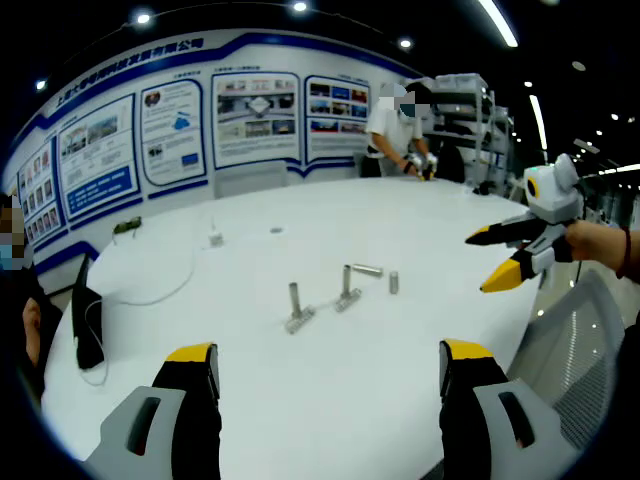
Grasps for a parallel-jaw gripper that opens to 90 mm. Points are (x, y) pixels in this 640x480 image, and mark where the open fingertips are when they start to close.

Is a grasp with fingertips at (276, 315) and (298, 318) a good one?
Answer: No

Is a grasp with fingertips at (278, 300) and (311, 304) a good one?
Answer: Yes

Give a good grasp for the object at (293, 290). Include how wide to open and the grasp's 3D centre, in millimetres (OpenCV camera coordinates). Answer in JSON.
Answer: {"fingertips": [[284, 309], [305, 295]], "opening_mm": 40, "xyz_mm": [-42, 80, 288]}

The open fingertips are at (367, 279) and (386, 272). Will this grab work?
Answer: Yes

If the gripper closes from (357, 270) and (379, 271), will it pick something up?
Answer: No

